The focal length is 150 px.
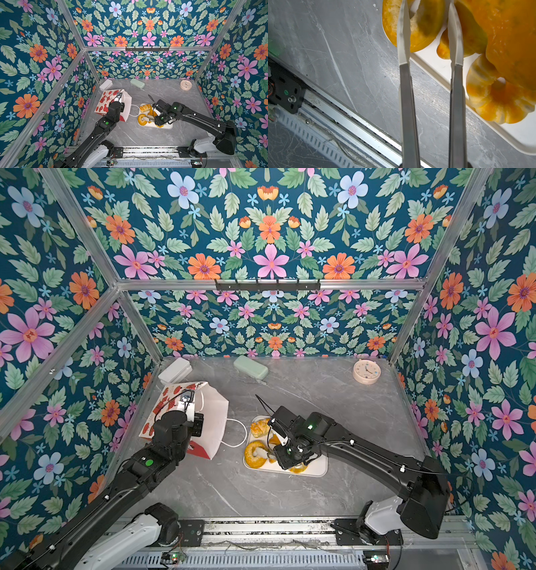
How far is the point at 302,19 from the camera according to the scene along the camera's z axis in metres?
0.310

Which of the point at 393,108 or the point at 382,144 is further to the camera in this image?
the point at 382,144

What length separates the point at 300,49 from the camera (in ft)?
1.073

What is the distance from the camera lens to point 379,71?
26.7cm

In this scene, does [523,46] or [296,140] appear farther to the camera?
[296,140]

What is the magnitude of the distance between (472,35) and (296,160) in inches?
17.72

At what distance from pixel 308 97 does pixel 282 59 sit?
0.085 metres

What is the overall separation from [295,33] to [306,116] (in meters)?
0.153

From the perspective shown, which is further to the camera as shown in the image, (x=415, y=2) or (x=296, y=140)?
(x=296, y=140)

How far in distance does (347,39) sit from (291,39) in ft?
0.409

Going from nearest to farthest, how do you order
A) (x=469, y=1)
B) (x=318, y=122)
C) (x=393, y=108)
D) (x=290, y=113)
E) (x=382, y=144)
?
(x=469, y=1) < (x=393, y=108) < (x=382, y=144) < (x=318, y=122) < (x=290, y=113)

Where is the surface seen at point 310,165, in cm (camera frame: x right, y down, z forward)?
(-19.9, 17.2, 38.0)

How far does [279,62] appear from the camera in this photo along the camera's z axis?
14.00 inches

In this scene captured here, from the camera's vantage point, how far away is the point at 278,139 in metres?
0.403

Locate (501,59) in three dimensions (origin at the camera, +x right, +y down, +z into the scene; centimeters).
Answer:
(8.4, -1.9, 10.9)

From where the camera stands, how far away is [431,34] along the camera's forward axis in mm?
182

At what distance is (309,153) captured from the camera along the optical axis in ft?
1.223

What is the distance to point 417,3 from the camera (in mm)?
212

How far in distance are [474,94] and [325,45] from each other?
10.71 inches

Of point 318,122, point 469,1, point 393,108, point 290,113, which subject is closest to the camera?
point 469,1

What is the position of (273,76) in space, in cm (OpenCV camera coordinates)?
(-24.4, -1.2, 35.2)

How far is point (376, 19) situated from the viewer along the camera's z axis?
249 millimetres

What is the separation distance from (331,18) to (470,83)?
253 mm
